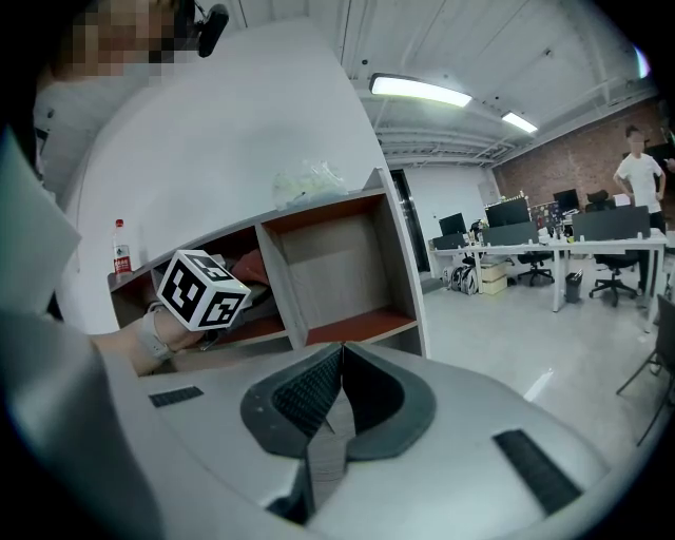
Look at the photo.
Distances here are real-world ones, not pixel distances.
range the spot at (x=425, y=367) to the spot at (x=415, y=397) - 0.024 meters
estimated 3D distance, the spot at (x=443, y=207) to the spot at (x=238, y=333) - 4.378 meters
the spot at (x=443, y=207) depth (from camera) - 3.354 meters
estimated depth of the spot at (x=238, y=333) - 0.313 meters
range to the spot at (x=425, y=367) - 0.066 meters
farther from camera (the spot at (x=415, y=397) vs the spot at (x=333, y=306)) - The spot at (x=333, y=306)
